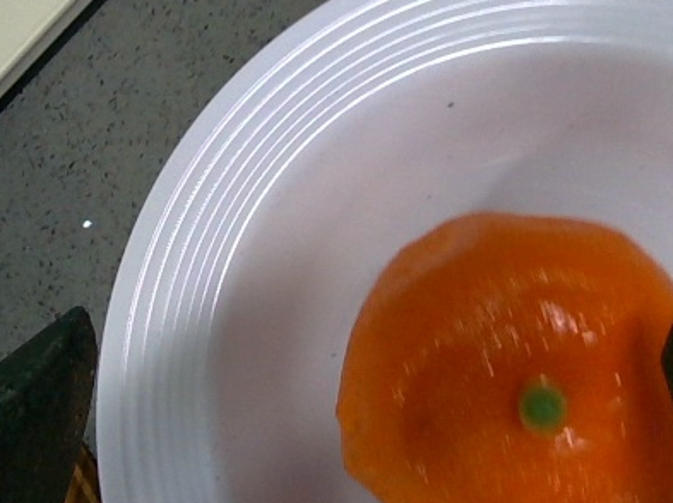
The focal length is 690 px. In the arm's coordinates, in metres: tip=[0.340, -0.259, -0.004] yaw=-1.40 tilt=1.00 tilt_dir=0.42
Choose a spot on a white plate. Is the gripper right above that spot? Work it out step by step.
White plate: pixel (192, 305)
Where the gripper would land: (405, 360)
Offset right in the picture ≈ -0.067 m
Offset up in the picture ≈ 0.028 m
Picture right, in the arm's axes = (cos(yaw), sin(yaw)) = (cos(-1.40), sin(-1.40)) = (0.170, -0.985)
Picture up, in the arm's axes = (-sin(yaw), cos(yaw)) = (0.985, 0.170)
Move = offset right * picture right + offset up * picture up = -0.067 * (0.170, -0.985) + 0.028 * (0.985, 0.170) = (0.016, 0.071) m
Goal = tip + move = (0.340, -0.259) + (0.016, 0.071) = (0.356, -0.188) m
Length of the move = sqrt(0.016^2 + 0.071^2) = 0.073 m
Lined up (within 0.02 m)? 0.073 >= 0.02, so no
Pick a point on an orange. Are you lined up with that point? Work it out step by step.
Orange: pixel (514, 396)
Where the gripper would land: (405, 360)
Offset right in the picture ≈ 0.017 m
Offset up in the picture ≈ -0.007 m
Picture right, in the arm's axes = (cos(yaw), sin(yaw)) = (cos(-1.40), sin(-1.40)) = (0.170, -0.985)
Picture up, in the arm's axes = (-sin(yaw), cos(yaw)) = (0.985, 0.170)
Move = offset right * picture right + offset up * picture up = 0.017 * (0.170, -0.985) + (-0.007) * (0.985, 0.170) = (-0.004, -0.018) m
Goal = tip + move = (0.340, -0.259) + (-0.004, -0.018) = (0.336, -0.277) m
Length of the move = sqrt((-0.004)^2 + (-0.018)^2) = 0.018 m
Lined up (within 0.02 m)? 0.018 < 0.02, so yes
